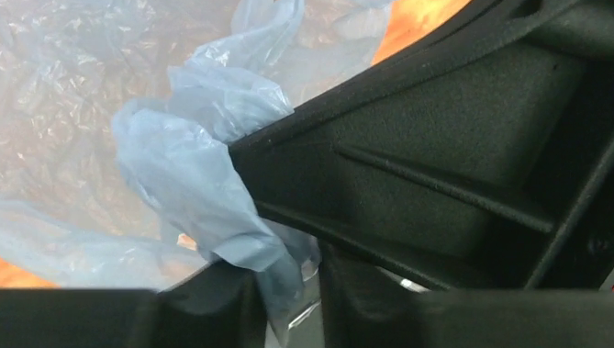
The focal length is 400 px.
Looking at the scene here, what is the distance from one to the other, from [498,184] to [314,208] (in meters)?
0.045

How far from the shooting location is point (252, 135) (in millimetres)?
104

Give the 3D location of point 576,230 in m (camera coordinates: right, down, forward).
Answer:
(0.058, 0.012, 0.086)

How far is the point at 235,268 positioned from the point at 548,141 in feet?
0.257

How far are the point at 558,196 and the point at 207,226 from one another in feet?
0.275

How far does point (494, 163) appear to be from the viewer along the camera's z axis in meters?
0.095

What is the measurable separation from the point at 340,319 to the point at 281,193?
0.109 feet

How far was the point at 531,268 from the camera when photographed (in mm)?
90

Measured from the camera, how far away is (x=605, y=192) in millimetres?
81

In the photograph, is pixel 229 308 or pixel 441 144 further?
pixel 441 144

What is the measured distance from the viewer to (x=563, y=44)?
0.078m

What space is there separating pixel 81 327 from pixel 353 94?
0.071m

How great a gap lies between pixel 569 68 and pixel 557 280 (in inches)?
1.82

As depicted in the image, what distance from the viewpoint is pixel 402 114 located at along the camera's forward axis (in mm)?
90

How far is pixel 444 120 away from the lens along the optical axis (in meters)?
0.091

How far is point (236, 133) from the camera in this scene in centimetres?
11.1

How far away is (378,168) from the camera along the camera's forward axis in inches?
3.74

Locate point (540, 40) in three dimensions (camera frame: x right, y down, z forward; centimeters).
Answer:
(4.6, -2.6, 7.9)

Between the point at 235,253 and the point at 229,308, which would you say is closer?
the point at 229,308

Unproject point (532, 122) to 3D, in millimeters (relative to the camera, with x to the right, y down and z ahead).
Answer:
(51, -12, 90)
